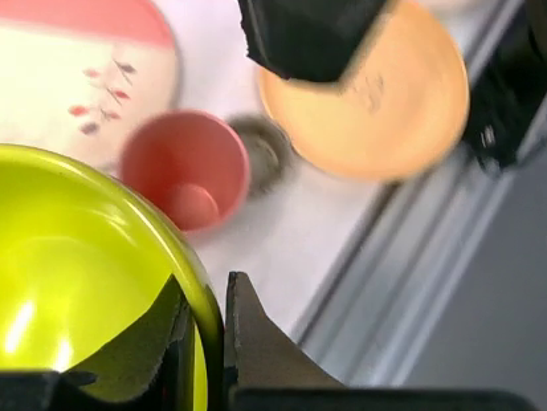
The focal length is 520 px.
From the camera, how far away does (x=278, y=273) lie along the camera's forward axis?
0.458m

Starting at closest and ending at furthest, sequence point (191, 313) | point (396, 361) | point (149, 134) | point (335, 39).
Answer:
point (335, 39), point (191, 313), point (149, 134), point (396, 361)

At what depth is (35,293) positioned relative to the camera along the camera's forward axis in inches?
6.73

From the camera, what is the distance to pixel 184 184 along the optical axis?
443 millimetres

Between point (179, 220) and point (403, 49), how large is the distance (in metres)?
0.280

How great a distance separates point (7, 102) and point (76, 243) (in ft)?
1.154

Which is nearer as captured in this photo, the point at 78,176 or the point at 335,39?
the point at 335,39

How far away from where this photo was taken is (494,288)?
1.579 ft

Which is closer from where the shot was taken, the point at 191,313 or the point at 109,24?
the point at 191,313

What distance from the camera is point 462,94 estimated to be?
50.1 centimetres

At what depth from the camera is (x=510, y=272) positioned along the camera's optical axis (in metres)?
0.487

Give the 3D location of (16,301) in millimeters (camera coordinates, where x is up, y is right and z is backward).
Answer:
(-33, -88, -170)

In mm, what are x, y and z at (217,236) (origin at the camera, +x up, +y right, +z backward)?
(-28, -50, -458)

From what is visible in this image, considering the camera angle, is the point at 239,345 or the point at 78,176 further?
the point at 78,176

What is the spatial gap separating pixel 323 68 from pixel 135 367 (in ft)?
0.172

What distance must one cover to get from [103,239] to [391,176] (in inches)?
13.69

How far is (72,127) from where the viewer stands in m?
0.457

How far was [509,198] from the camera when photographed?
50.7 centimetres

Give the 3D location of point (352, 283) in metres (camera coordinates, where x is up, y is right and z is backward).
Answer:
(-0.069, 0.070, -0.465)

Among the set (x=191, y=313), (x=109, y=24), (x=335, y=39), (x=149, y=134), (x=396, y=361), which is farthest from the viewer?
(x=109, y=24)

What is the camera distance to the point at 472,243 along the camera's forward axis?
489 millimetres

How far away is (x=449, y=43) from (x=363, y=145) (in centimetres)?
13.2

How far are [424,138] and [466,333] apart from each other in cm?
18.1
